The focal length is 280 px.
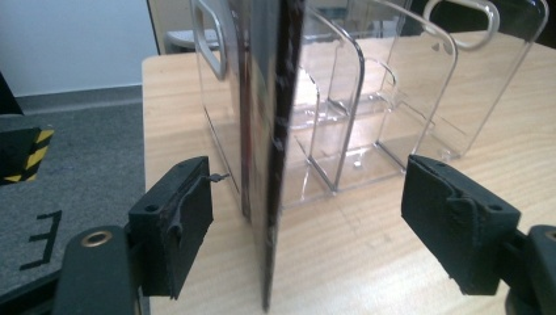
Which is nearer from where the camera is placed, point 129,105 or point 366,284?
point 366,284

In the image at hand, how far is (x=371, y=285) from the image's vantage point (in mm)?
183

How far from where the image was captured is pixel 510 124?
1.152 ft

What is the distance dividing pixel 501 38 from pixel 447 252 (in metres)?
0.248

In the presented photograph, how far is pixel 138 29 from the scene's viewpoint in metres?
1.325

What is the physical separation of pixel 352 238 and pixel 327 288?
45mm

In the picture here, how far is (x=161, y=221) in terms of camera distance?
6.6 centimetres

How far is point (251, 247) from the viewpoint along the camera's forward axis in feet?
0.653

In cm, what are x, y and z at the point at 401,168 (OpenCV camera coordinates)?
(12.0, 1.1, 27.2)

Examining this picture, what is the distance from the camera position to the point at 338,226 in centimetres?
21.7

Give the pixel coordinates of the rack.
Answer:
(394, 99)

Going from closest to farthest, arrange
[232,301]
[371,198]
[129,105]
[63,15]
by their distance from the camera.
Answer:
[232,301] < [371,198] < [63,15] < [129,105]

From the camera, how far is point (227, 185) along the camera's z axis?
0.242 m

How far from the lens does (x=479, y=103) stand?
26.4 cm

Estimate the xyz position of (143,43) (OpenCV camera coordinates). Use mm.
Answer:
(-650, -548, 1371)

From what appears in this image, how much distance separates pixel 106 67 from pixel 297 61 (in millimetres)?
1612

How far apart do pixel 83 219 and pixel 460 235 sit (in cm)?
110.9

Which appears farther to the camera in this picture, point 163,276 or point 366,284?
point 366,284
